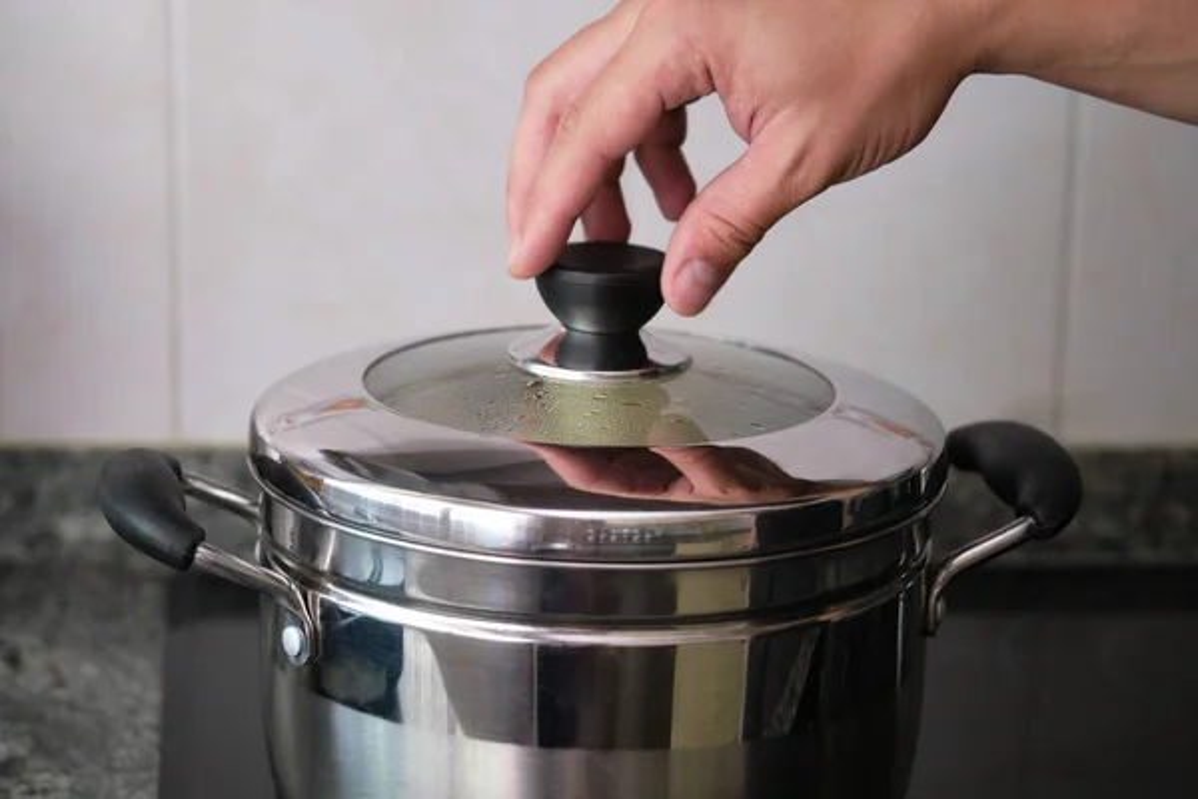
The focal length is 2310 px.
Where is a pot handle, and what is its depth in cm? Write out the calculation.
Pixel: (182, 538)
Opposite edges: (106, 462), (316, 640)
Size in the image = √((316 - 106)² + (640 - 462)²) = 275 px
Real size ≈ 9.8 cm
Depth = focal length · real size / size in the image = 2310 · 9.8 / 275 = 82.3 cm
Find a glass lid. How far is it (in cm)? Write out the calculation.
Pixel: (598, 434)
Opposite edges: (256, 422), (939, 446)
Size in the image = √((939 - 256)² + (446 - 422)²) = 683 px
Real size ≈ 24.1 cm
Depth = focal length · real size / size in the image = 2310 · 24.1 / 683 = 81.5 cm
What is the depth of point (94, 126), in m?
1.096
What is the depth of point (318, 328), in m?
1.135
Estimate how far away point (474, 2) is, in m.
1.094
